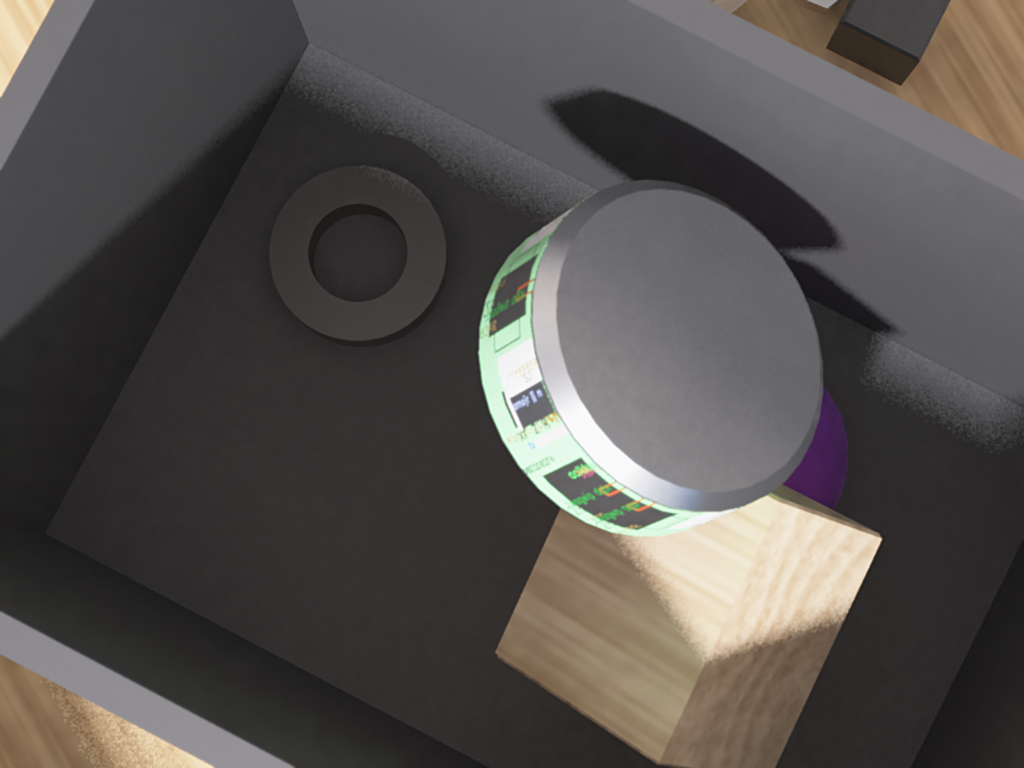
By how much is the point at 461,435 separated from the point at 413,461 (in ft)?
0.06

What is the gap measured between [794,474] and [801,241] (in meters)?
0.07

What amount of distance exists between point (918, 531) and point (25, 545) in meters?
0.28

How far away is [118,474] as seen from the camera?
65.7 centimetres

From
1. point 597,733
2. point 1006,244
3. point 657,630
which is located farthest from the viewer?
point 597,733

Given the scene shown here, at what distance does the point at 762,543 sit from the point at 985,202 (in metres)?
0.11

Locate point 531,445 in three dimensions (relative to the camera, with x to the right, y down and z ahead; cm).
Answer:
(0.5, 1.5, 48.1)

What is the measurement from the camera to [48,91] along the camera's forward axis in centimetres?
45.1

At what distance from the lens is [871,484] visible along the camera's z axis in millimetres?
656

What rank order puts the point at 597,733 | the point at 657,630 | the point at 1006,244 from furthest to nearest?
the point at 597,733 → the point at 657,630 → the point at 1006,244

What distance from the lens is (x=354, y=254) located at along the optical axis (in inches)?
26.12

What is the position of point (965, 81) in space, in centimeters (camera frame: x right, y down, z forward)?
(15.2, -10.1, 67.2)

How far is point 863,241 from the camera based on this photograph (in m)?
0.55

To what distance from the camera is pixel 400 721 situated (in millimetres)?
647

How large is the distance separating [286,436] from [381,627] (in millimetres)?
70

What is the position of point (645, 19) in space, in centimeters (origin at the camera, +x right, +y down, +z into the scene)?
(3.0, -8.3, 45.7)

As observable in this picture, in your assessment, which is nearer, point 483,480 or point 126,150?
point 126,150

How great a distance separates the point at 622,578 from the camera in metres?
0.54

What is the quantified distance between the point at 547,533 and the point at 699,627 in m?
0.14

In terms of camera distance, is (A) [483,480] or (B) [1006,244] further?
(A) [483,480]

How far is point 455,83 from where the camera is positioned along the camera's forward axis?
61.8cm

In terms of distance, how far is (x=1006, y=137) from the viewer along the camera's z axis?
670 millimetres
